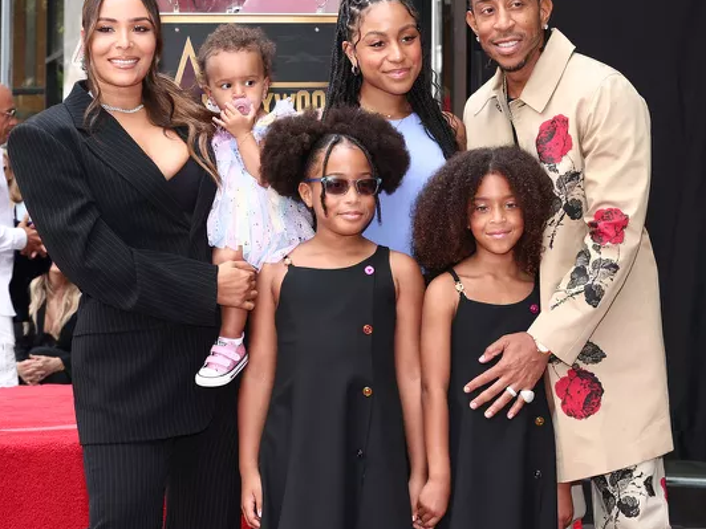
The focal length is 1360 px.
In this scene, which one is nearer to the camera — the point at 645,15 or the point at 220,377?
the point at 220,377

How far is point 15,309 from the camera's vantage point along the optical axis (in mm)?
7297

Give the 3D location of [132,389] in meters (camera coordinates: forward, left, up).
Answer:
(3.20, 0.52, -0.29)

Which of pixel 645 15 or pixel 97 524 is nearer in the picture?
pixel 97 524

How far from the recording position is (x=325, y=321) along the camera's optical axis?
3362 mm

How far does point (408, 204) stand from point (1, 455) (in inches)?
57.4

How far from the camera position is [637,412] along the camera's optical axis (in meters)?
3.47

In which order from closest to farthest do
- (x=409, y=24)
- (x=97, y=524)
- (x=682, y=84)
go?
1. (x=97, y=524)
2. (x=409, y=24)
3. (x=682, y=84)

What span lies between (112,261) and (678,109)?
3912 mm

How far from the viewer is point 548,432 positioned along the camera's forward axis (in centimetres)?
346

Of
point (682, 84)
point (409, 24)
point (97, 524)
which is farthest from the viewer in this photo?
point (682, 84)

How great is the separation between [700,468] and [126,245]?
4306 millimetres

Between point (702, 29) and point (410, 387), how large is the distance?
3565mm

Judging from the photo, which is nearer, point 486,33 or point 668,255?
point 486,33

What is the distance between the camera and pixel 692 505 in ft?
21.9

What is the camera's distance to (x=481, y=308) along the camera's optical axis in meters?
3.42

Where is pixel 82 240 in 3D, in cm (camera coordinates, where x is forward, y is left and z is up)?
(312, 62, 5)

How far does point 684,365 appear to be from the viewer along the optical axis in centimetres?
644

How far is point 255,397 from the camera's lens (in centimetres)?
339

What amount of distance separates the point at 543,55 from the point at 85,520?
6.53 ft

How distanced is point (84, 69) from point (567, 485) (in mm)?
1652

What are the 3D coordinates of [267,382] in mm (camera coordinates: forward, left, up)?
(3401, 213, -294)

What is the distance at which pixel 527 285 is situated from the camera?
11.5ft
